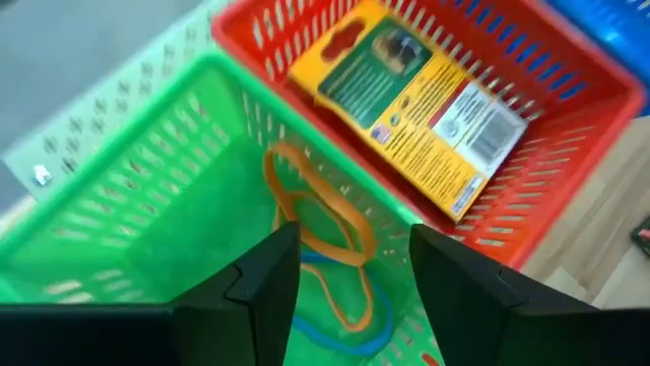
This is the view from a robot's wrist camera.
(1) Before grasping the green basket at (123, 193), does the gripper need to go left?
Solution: Yes
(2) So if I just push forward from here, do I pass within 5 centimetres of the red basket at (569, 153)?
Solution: No
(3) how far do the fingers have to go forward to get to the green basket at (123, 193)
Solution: Looks like 3.2 centimetres.
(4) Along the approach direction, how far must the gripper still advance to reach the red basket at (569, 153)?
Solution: Approximately 4.3 centimetres.
